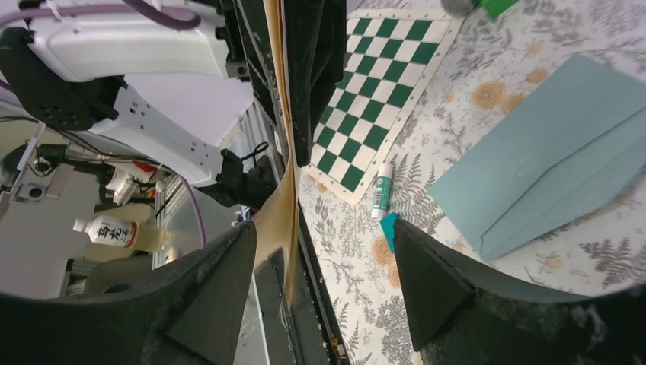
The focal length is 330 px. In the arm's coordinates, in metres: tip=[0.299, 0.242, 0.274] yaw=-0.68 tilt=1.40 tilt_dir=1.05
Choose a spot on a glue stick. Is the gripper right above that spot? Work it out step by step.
Glue stick: at (382, 190)
Spot straight below the gripper: (512, 291)
Error right in the picture ≈ -0.129 m
Error up in the picture ≈ 0.148 m
Picture right, in the arm's axes = (cos(yaw), sin(yaw)) = (cos(-0.68), sin(-0.68)) = (0.778, -0.629)
Picture up, in the arm's axes = (-sin(yaw), cos(yaw)) = (0.629, 0.778)
Move = error right × picture right + error up × picture up = -0.129 × (0.778, -0.629) + 0.148 × (0.629, 0.778) = (-0.007, 0.196) m
New position = tip + move = (0.299, 0.242) + (-0.007, 0.196) = (0.292, 0.438) m
Length of the move = √((-0.007)² + 0.196²) = 0.196 m
Lined up (within 0.02 m)? 0.196 ≥ 0.02, so no
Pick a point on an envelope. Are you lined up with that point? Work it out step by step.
Envelope: at (557, 159)
Spot straight below the gripper: (512, 291)
Error right in the picture ≈ 0.073 m
Error up in the picture ≈ 0.123 m
Picture right, in the arm's axes = (cos(yaw), sin(yaw)) = (cos(-0.68), sin(-0.68)) = (0.778, -0.629)
Picture up, in the arm's axes = (-sin(yaw), cos(yaw)) = (0.629, 0.778)
Move = error right × picture right + error up × picture up = 0.073 × (0.778, -0.629) + 0.123 × (0.629, 0.778) = (0.134, 0.050) m
New position = tip + move = (0.299, 0.242) + (0.134, 0.050) = (0.433, 0.292) m
Length of the move = √(0.134² + 0.050²) = 0.143 m
Lined up (within 0.02 m)? 0.143 ≥ 0.02, so no
